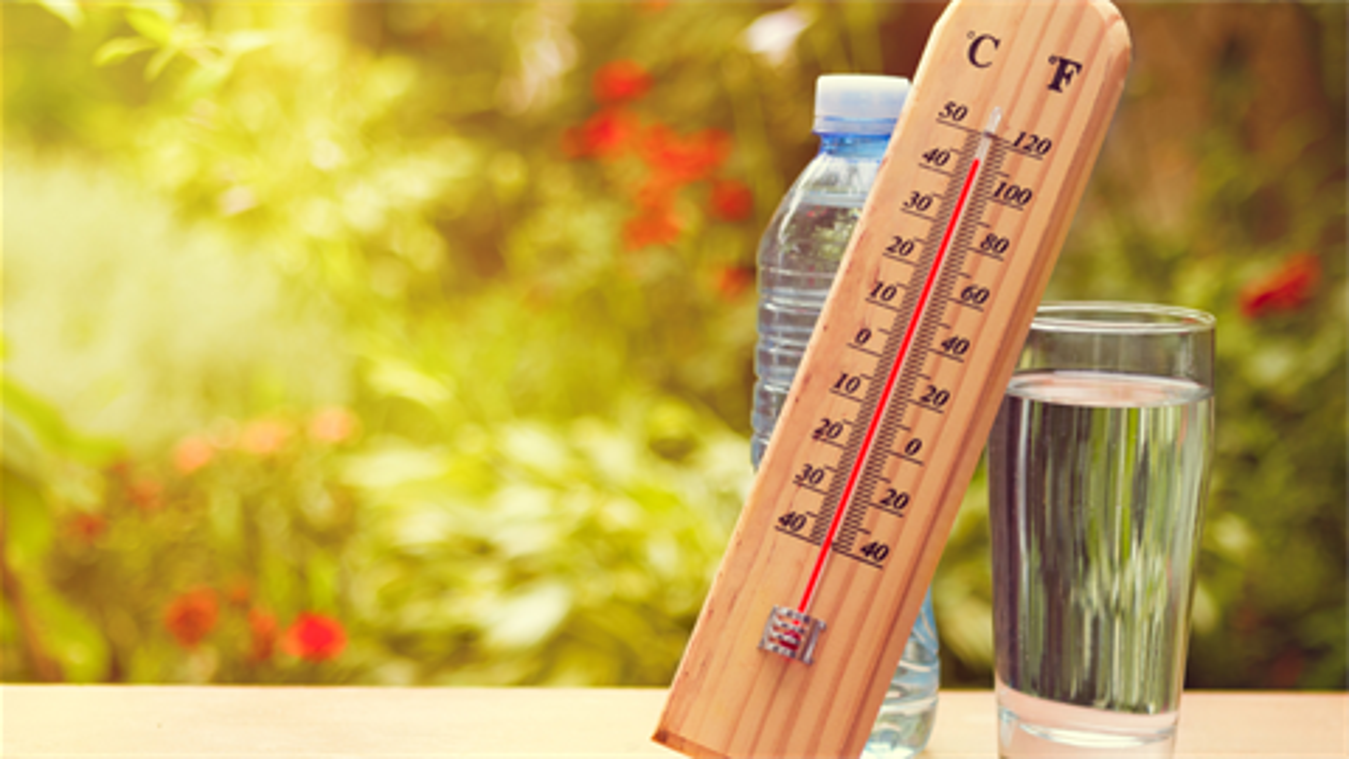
Operator: Can you tell how far point 836,338 is from the camera? In metres, please. Just the number.
Robot: 0.570
Operator: distance from camera to the blue bottle cap at pixel 858,102? In metres, please. Just the number.
Robot: 0.606
Operator: Tell me the distance from the viewpoint to point 1018,515. In metres, please. Just the number.
Robot: 0.594
